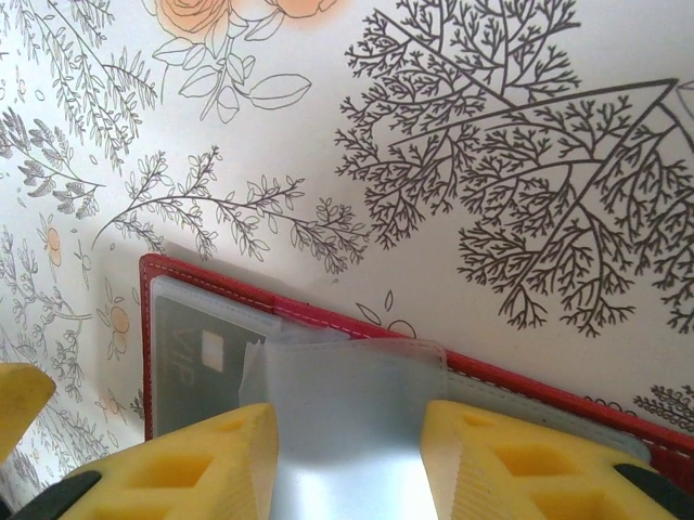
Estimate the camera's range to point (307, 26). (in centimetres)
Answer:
10.0 centimetres
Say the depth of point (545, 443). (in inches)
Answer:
2.8 inches
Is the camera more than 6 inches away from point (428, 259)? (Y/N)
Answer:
N
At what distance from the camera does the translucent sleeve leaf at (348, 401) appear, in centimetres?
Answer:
9.7 centimetres
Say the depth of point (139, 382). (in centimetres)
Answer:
16.8 centimetres
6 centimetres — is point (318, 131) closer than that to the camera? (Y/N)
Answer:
N
